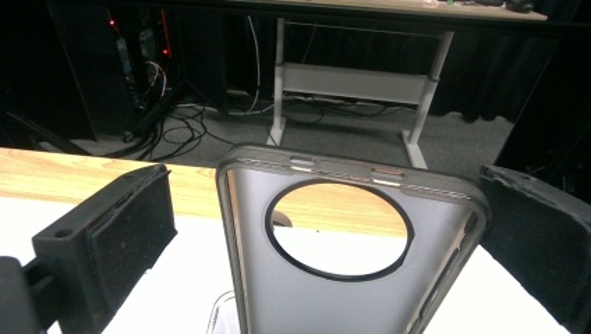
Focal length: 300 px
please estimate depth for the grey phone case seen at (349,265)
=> 259 millimeters.
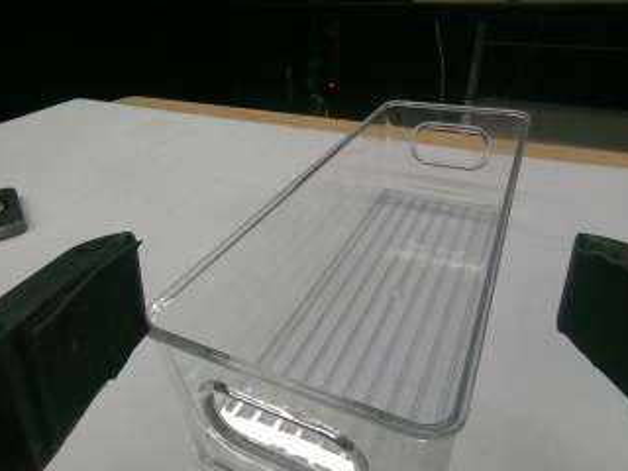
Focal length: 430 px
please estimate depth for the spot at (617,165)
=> 410 millimeters.
